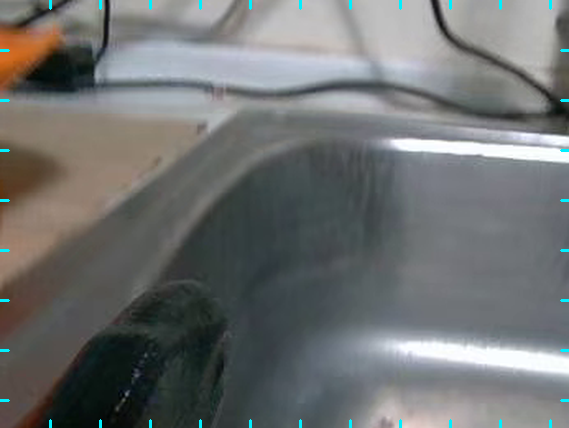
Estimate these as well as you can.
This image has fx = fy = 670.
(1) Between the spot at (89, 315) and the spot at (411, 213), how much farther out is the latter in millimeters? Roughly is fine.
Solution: 266
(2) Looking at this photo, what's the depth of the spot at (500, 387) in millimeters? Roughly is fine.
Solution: 478
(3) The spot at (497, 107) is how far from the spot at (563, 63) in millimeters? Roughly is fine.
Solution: 68
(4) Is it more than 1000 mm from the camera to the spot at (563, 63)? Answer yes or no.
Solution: No
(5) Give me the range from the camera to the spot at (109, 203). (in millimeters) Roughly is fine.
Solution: 309
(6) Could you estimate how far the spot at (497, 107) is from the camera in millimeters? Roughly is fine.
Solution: 536
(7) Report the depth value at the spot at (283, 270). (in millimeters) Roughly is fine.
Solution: 441
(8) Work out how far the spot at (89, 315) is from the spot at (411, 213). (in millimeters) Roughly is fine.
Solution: 308
